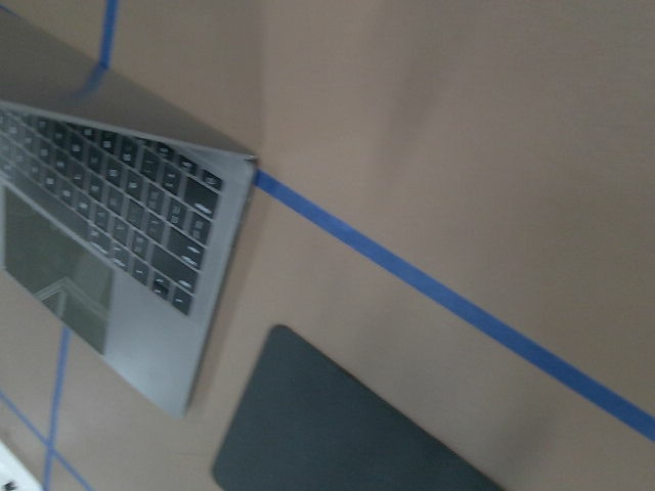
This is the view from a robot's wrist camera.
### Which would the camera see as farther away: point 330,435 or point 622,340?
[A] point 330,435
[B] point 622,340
A

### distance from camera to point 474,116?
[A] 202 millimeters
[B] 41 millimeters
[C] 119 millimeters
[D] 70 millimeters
A

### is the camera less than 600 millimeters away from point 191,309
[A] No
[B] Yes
B

